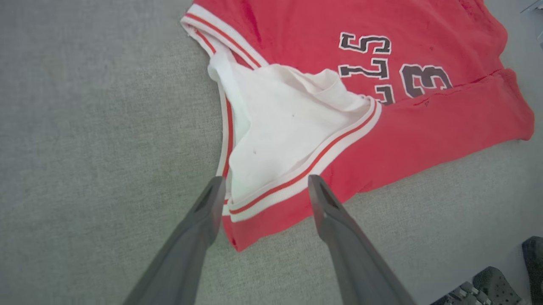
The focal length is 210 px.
What is the depth value of the folded white sleeve at (x=280, y=135)? Tell me briefly.
0.170 meters from the camera.
Order the surface at (x=262, y=35) and the surface at (x=432, y=69) by distance to the camera: which is closest? Tell me briefly.
Should be the surface at (x=262, y=35).
The folded white sleeve at (x=280, y=135) and the surface at (x=426, y=101): distance? Tell me briefly.
I'd say 0.186 meters.
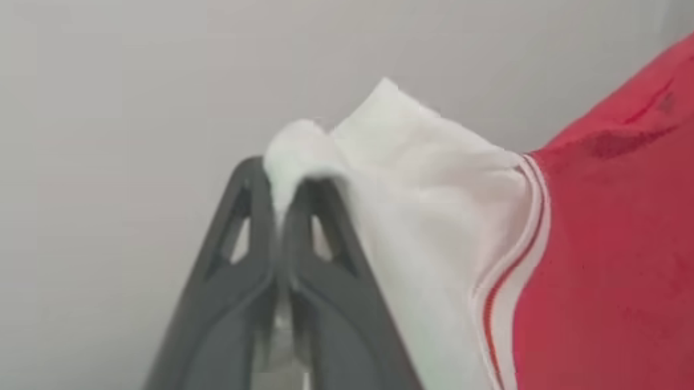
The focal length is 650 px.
What is the depth value of the surface at (x=373, y=13)? Tell me briefly.
0.513 meters from the camera.
Order the surface at (x=461, y=55) and the surface at (x=32, y=9) by distance to the camera: which is closest? Tell me briefly.
Should be the surface at (x=32, y=9).
The surface at (x=68, y=74) and the surface at (x=28, y=84): distance? Tell me briefly.
I'd say 0.028 meters.
